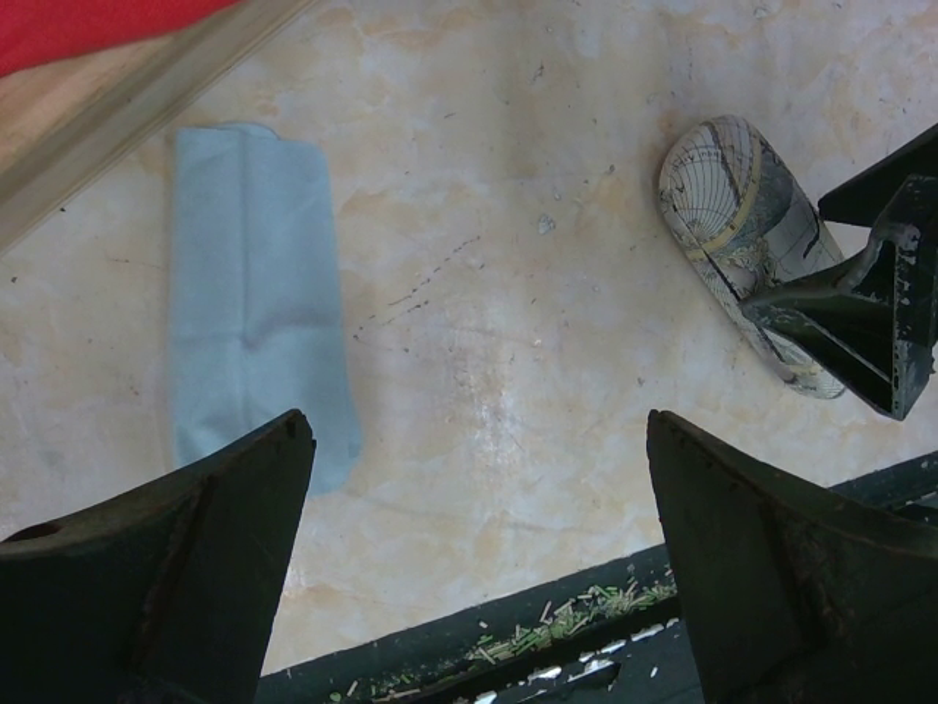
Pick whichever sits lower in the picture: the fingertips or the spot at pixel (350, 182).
The fingertips.
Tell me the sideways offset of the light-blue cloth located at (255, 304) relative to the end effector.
Left: 0.083m.
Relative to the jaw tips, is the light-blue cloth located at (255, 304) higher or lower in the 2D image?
Higher.
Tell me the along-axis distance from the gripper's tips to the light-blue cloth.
0.068m.
